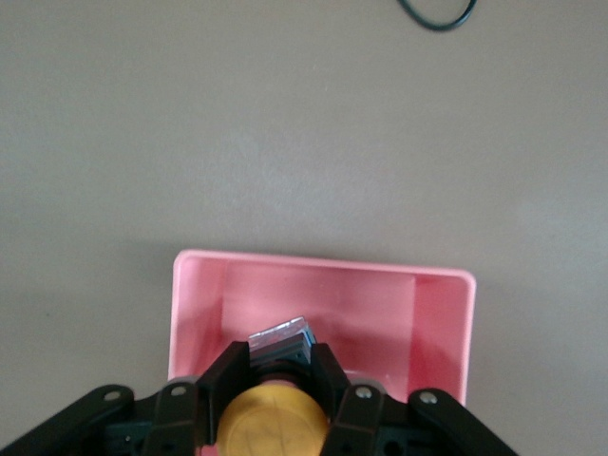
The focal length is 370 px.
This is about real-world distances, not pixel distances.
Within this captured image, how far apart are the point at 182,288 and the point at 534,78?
25.5cm

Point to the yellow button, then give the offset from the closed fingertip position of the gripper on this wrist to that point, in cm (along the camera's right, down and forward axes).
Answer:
(271, 422), offset (0.0, 0.1, -4.9)

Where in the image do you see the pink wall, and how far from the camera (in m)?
(380, 304), 0.242 m

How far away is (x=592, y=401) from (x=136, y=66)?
379 mm

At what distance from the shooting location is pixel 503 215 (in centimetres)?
24.2

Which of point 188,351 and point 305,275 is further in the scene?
point 305,275

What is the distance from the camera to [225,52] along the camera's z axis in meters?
0.245

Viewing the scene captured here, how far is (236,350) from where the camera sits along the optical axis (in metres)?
0.147

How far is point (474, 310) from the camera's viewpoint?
24.3 cm

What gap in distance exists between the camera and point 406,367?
0.242 metres

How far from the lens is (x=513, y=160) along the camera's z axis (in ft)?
0.794

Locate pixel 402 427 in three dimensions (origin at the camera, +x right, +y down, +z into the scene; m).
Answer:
(0.028, 0.058, 0.106)

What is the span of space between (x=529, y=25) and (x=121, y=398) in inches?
12.05

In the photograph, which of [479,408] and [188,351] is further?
[479,408]

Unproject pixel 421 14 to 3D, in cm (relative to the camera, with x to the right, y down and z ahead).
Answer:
(7.7, -14.3, 24.3)

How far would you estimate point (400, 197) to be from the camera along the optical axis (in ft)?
0.798

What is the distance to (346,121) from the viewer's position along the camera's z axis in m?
0.244

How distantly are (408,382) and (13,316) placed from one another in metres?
0.270
